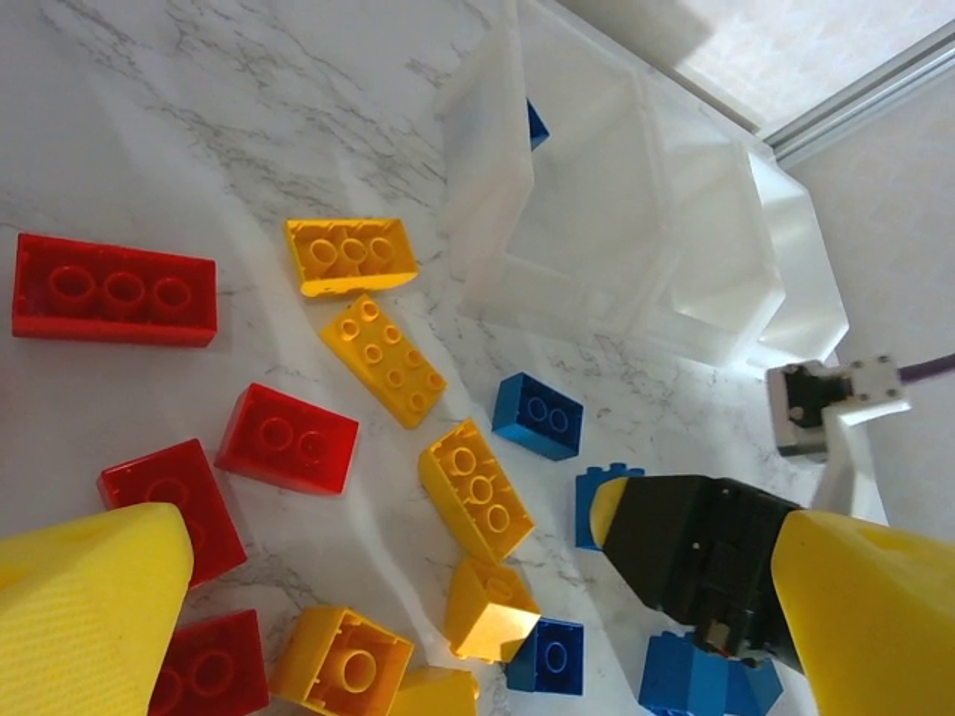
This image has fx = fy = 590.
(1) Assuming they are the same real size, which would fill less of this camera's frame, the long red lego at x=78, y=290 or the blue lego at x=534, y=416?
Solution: the blue lego
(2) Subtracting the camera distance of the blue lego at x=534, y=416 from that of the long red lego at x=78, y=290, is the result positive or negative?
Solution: negative
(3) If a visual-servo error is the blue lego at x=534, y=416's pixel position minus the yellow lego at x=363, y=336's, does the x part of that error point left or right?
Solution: right
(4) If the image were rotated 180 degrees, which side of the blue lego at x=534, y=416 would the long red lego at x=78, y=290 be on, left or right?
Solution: right
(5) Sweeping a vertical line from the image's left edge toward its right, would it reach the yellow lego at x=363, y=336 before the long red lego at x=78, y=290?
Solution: no
